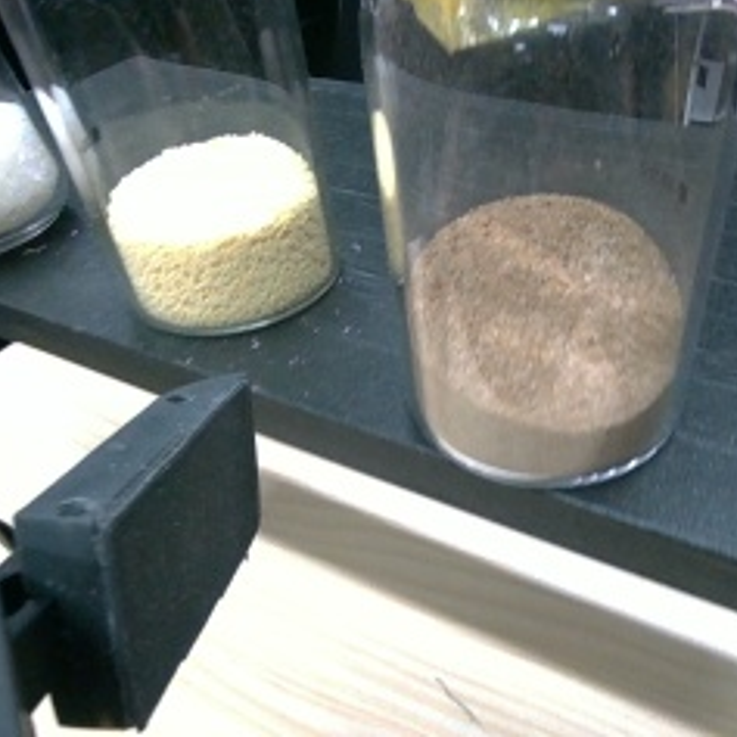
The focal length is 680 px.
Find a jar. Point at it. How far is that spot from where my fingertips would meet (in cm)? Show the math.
Where the fingertips would meet: at (524, 402), depth ≈ 11.2 cm
Jar: at (561, 97), depth ≈ 8.8 cm
Ahead = object depth − fingertip depth = 8.8 − 11.2 = -2.4 cm
Right of the fingertips ≈ 0.3 cm
Down from the fingertips ≈ -4.1 cm
Distance = √(ahead² + right² + down²) = √((-2.4)² + 0.3² + (-4.1)²) = 4.8 cm
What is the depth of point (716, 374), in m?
0.15
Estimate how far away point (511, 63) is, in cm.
8.6
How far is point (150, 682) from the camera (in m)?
0.07
